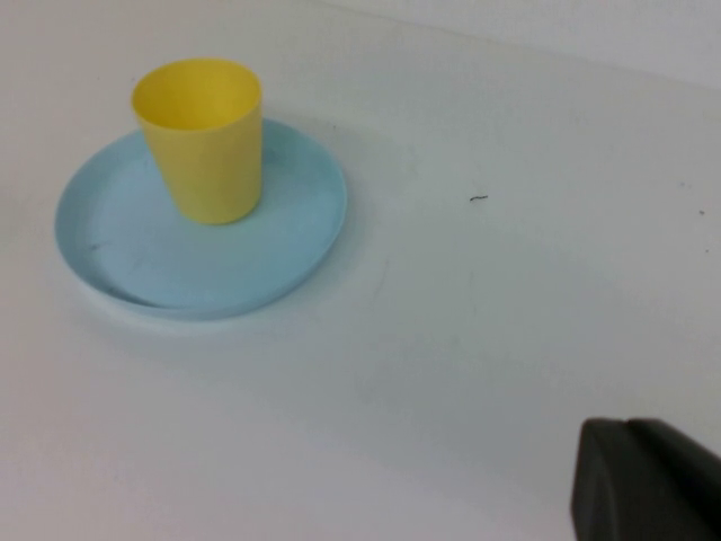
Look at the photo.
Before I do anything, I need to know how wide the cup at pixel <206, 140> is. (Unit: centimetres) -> 6.9 centimetres
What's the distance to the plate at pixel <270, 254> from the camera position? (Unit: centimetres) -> 44.0 centimetres
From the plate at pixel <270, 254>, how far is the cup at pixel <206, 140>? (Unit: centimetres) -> 8.7 centimetres
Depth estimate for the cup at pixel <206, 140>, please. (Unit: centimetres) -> 38.8 centimetres
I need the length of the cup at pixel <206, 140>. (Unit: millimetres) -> 101 millimetres
